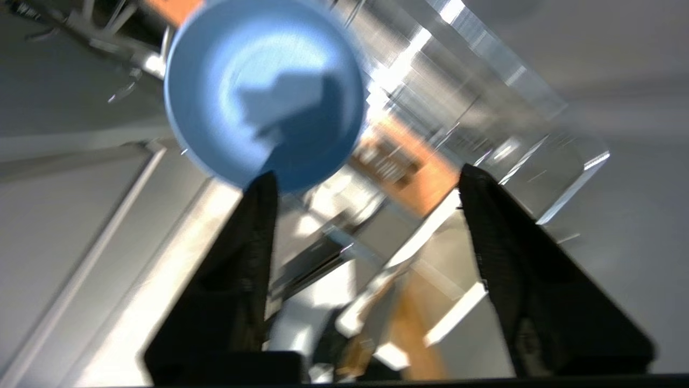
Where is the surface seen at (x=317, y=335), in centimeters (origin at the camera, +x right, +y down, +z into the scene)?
(-5.2, 26.1, 66.6)

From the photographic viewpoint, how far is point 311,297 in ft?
2.118

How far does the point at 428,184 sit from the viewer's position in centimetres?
26.5

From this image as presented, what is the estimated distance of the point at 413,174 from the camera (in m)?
0.265

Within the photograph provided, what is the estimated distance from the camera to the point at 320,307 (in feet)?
2.126

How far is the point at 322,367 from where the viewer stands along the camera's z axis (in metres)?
0.705

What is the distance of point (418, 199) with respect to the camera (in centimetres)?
26.7

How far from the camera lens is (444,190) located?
26.4cm

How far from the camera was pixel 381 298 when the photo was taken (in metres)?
0.278

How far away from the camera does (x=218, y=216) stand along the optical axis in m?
0.857
